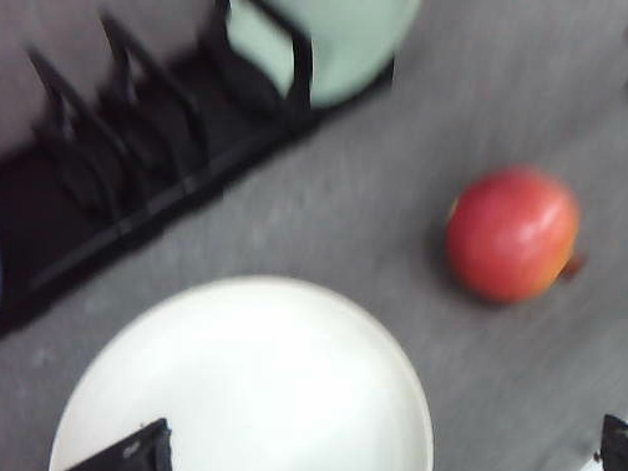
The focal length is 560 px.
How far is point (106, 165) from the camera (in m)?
0.386
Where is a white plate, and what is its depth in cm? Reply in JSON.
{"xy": [292, 401], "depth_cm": 34.7}
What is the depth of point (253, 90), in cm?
42.6
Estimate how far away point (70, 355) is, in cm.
35.4
